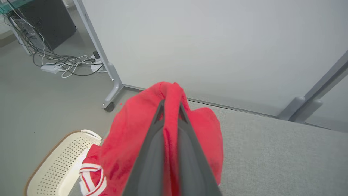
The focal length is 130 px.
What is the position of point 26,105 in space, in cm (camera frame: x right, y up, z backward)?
(-105.6, -8.1, -89.5)

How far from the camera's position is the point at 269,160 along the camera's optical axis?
26.5cm

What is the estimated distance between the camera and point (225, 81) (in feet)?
1.99

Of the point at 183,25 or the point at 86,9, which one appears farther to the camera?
the point at 86,9

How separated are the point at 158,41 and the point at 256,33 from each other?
37.4 centimetres

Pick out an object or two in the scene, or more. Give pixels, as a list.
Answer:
- red jersey (131, 128)

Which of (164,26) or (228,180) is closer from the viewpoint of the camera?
(228,180)

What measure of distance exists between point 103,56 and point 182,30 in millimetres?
506

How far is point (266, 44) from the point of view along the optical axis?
17.13 inches

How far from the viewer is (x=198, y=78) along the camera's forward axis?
2.144ft

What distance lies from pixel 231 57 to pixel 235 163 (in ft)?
1.28

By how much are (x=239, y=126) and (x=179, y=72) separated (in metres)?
0.41

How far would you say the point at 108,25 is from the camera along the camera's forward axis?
2.010 ft

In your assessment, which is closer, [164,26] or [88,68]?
[164,26]

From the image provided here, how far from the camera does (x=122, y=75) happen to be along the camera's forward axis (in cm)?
85.8

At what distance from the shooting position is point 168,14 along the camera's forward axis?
483 mm

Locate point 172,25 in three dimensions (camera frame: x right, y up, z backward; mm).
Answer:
(-2, 265, -506)

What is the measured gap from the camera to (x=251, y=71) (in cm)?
52.5
